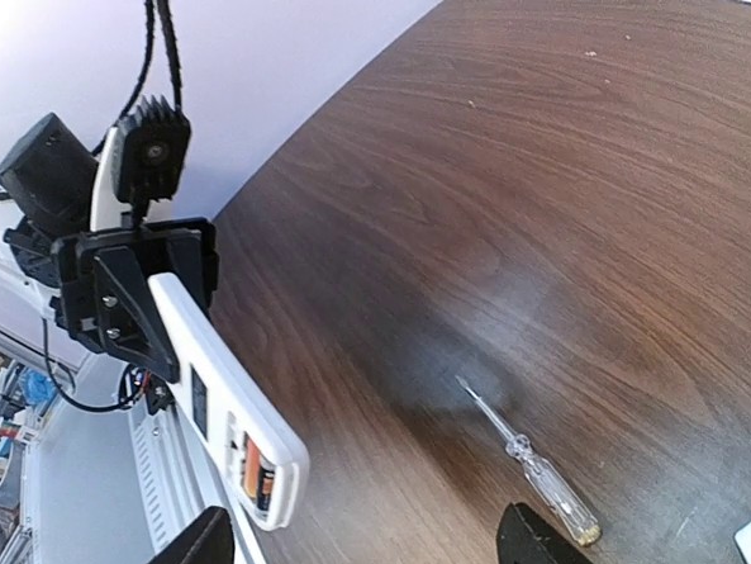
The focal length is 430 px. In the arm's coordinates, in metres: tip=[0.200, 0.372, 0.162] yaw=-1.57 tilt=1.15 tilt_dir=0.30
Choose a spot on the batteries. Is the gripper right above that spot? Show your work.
Batteries: at (253, 465)
Spot straight below the gripper: (522, 545)
Error right in the picture ≈ -0.060 m
Error up in the picture ≈ 0.028 m
Picture right, in the arm's axes = (cos(yaw), sin(yaw)) = (cos(-1.57), sin(-1.57)) = (0.001, -1.000)
Picture up, in the arm's axes = (-sin(yaw), cos(yaw)) = (1.000, 0.001)
Move = error right × picture right + error up × picture up = -0.060 × (0.001, -1.000) + 0.028 × (1.000, 0.001) = (0.028, 0.060) m
Goal = tip + move = (0.200, 0.372) + (0.028, 0.060) = (0.228, 0.432) m
Distance to move = √(0.028² + 0.060²) = 0.066 m
Lined up (within 0.02 m)? 0.066 ≥ 0.02, so no
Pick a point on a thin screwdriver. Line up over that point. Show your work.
Thin screwdriver: at (533, 465)
Spot straight below the gripper: (522, 545)
Error right in the picture ≈ 0.013 m
Error up in the picture ≈ 0.041 m
Picture right, in the arm's axes = (cos(yaw), sin(yaw)) = (cos(-1.57), sin(-1.57)) = (0.001, -1.000)
Picture up, in the arm's axes = (-sin(yaw), cos(yaw)) = (1.000, 0.001)
Move = error right × picture right + error up × picture up = 0.013 × (0.001, -1.000) + 0.041 × (1.000, 0.001) = (0.041, -0.013) m
Goal = tip + move = (0.200, 0.372) + (0.041, -0.013) = (0.241, 0.359) m
Distance to move = √(0.041² + (-0.013)²) = 0.043 m
Lined up before the move (within 0.02 m)? 0.043 ≥ 0.02, so no
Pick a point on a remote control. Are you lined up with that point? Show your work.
Remote control: at (220, 393)
Spot straight below the gripper: (522, 545)
Error right in the picture ≈ -0.064 m
Error up in the picture ≈ 0.052 m
Picture right, in the arm's axes = (cos(yaw), sin(yaw)) = (cos(-1.57), sin(-1.57)) = (0.001, -1.000)
Picture up, in the arm's axes = (-sin(yaw), cos(yaw)) = (1.000, 0.001)
Move = error right × picture right + error up × picture up = -0.064 × (0.001, -1.000) + 0.052 × (1.000, 0.001) = (0.052, 0.064) m
Goal = tip + move = (0.200, 0.372) + (0.052, 0.064) = (0.252, 0.436) m
Distance to move = √(0.052² + 0.064²) = 0.082 m
Lined up (within 0.02 m)? 0.082 ≥ 0.02, so no
